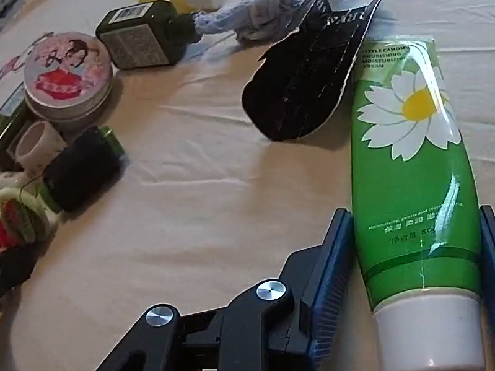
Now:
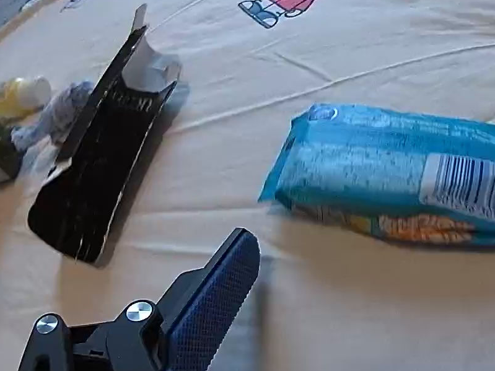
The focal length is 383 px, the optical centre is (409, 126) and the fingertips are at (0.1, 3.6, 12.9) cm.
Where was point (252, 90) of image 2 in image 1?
[473, 36]
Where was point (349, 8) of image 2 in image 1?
out of view
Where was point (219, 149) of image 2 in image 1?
[449, 75]
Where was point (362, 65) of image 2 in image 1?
out of view
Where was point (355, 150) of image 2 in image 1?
out of view
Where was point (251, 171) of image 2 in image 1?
[485, 97]
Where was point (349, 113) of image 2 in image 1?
out of view
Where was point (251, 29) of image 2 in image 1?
out of view
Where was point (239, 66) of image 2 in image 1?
[454, 15]
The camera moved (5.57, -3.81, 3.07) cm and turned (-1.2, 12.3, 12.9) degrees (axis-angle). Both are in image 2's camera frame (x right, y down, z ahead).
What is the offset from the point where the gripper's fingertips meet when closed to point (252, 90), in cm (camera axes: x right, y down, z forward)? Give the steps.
Match in image 1: (473, 36)
Lens distortion: too large to triangulate
Depth by eye: about 17.6 cm
Right of the camera: about -7.7 cm
Down from the camera: about -1.8 cm
From the fingertips = (right, down, depth) - fingertips = (-7.7, -1.8, 17.6) - (0.1, 3.6, 12.9) = (-7.8, -5.4, 4.7) cm
Between the fingers? no
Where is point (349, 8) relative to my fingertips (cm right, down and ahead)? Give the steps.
Match in image 1: out of view, so can't triangulate
Depth by eye: about 22.0 cm
Right of the camera: about -3.6 cm
Down from the camera: about -7.1 cm
From the fingertips = (right, down, depth) - fingertips = (-3.6, -7.1, 22.0) - (0.1, 3.6, 12.9) = (-3.7, -10.7, 9.1) cm
Between the fingers? no
